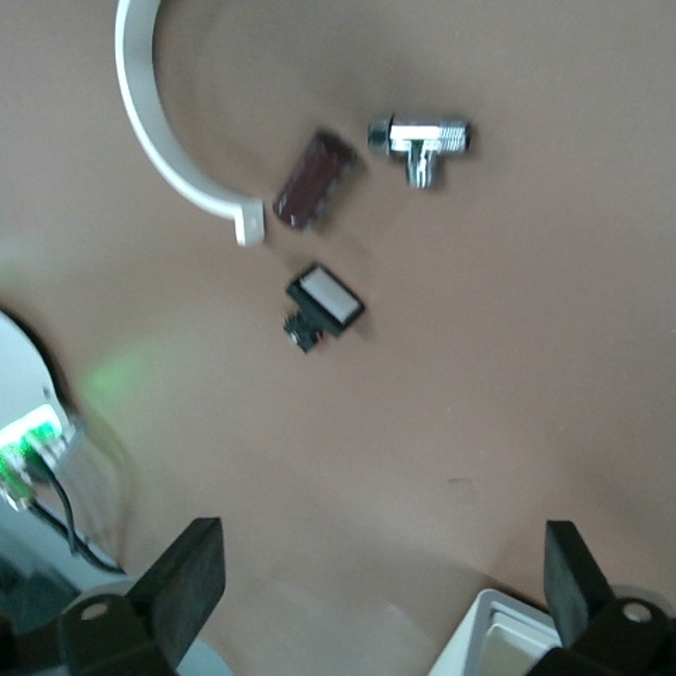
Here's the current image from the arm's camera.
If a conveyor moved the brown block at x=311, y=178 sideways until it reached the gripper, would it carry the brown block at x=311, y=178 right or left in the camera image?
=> right
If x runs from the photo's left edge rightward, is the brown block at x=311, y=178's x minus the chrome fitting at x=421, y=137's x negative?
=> yes
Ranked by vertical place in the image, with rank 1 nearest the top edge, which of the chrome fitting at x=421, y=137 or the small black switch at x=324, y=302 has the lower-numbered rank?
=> the chrome fitting
